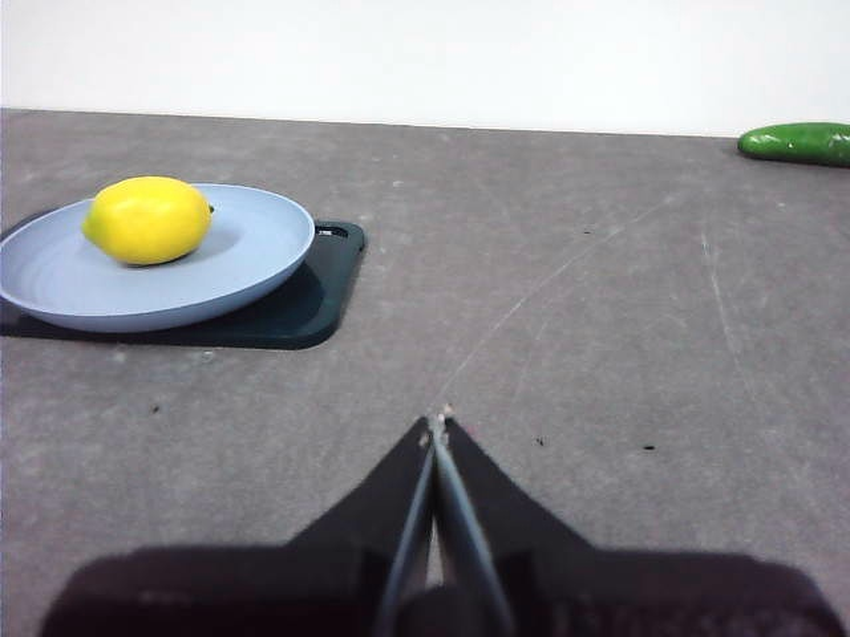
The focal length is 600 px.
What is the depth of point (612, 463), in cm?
28.4
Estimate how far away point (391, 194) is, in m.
0.553
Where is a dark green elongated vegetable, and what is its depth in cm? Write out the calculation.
Position in the image: (806, 142)
Opposite edges: (793, 124), (793, 161)
Size in pixels = 161 - 124 = 37 px
True size ≈ 3.9 cm
Distance = focal length · true size / size in pixels = 600 · 3.9 / 37 = 63.2 cm
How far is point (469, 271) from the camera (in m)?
0.435
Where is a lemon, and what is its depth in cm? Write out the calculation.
Position in the image: (146, 219)
Opposite edges: (146, 177), (146, 264)
Size in pixels = 264 - 177 = 87 px
True size ≈ 5.6 cm
Distance = focal length · true size / size in pixels = 600 · 5.6 / 87 = 38.6 cm
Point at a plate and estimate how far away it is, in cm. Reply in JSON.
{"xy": [57, 278], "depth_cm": 39.0}
